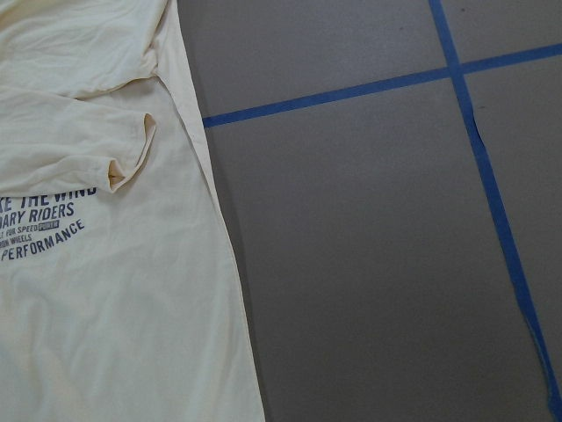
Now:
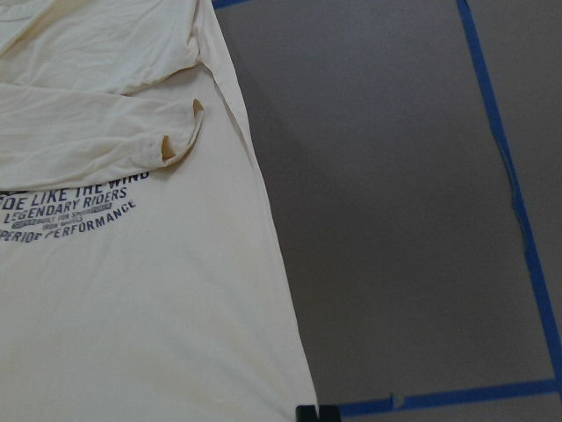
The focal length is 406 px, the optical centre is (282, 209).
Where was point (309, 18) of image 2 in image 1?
[299, 148]
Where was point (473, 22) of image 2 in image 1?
[491, 164]
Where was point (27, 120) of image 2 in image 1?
out of view
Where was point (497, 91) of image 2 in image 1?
[523, 253]
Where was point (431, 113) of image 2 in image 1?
[443, 276]
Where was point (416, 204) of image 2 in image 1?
[428, 395]
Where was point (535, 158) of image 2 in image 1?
out of view
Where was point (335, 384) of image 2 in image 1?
out of view
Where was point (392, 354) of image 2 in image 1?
out of view
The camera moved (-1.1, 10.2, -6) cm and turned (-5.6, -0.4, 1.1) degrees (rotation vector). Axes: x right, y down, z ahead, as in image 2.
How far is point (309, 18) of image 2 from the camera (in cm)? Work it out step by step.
Same point in image 1: (299, 148)
Lens distortion: small
With the camera's turn undone = (299, 148) rotated by (5.6, 0.4, -1.1) degrees = (301, 106)
Disparity in y = 106 - 18 = 88 px
Pixels from centre = 106 - 209 = -103 px
Depth = (focal length × move down - pixels from centre × move ahead) / disparity = (406 × 10.2 - (-103) × (-6)) / 88 = (4141.2 - 618) / 88 = 3523.2 / 88 = 40.0 cm
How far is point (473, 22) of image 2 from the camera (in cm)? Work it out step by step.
Same point in image 1: (491, 164)
Lens distortion: small
With the camera's turn undone = (491, 164) rotated by (5.6, 0.4, -1.1) degrees = (497, 119)
Disparity in y = 119 - 22 = 97 px
Pixels from centre = 119 - 209 = -90 px
Depth = (focal length × move down - pixels from centre × move ahead) / disparity = (406 × 10.2 - (-90) × (-6)) / 97 = (4141.2 - 540) / 97 = 3601.2 / 97 = 37.1 cm
